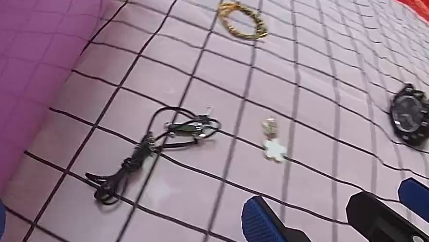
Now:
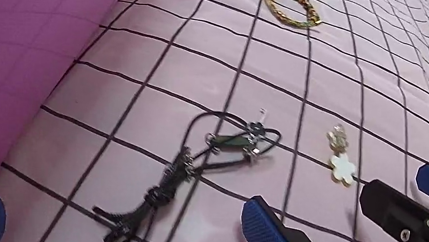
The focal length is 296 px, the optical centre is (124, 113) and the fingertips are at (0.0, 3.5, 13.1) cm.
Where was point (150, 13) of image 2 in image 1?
[124, 30]
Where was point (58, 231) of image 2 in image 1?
[53, 205]
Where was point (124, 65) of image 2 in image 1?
[104, 72]
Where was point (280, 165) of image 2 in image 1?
[222, 146]
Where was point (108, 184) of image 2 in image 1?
[95, 158]
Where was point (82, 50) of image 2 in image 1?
[74, 62]
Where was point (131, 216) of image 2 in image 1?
[112, 178]
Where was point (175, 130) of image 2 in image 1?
[142, 120]
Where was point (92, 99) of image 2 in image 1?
[81, 98]
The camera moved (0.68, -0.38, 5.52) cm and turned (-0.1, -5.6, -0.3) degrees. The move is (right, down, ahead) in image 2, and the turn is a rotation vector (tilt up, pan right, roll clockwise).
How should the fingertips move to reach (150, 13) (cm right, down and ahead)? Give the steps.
Match in image 1: (124, 30)
Lens distortion: small
Without the rotation = (124, 30) rotated by (0.1, 5.6, 0.3) degrees = (153, 29)
Disparity in y = 29 - 13 = 16 px
Pixels from centre = 29 - 113 = -84 px
Depth = (focal length * move down - pixels from centre * move ahead) / disparity = (296 * (-0.38) - (-84) * 5.52) / 16 = (-112.48 - (-463.68)) / 16 = 351.2 / 16 = 21.9 cm
Right of the camera ~ 2.0 cm
Down from the camera ~ -7.7 cm
From the fingertips = (right, down, depth) - fingertips = (2.0, -7.7, 21.9) - (0.0, 3.5, 13.1) = (2.0, -11.2, 8.8) cm
Between the fingers? no
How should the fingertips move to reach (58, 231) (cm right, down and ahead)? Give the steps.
Match in image 1: (53, 205)
Lens distortion: too large to triangulate
Depth ~ 12.0 cm
Right of the camera ~ -2.9 cm
Down from the camera ~ 5.1 cm
From the fingertips = (right, down, depth) - fingertips = (-2.9, 5.1, 12.0) - (0.0, 3.5, 13.1) = (-2.9, 1.6, -1.1) cm
Between the fingers? maybe
